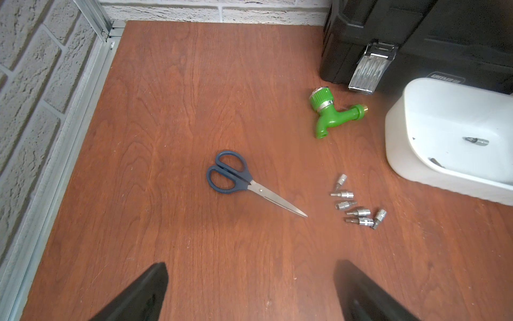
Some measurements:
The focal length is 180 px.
The lateral shift required before the jaws line up with the scissors at <241, 177> is 0.7 inches to the left.
The off-center distance of the green tap at <332, 118> from the gripper centerline is 5.5 inches to the right.
The vertical component of the green tap at <332, 118>'s offset from the gripper axis, in the wrist image, is 0.5 inches up.
The axial distance from the jaws to the scissors at <241, 177> is 7.3 inches.
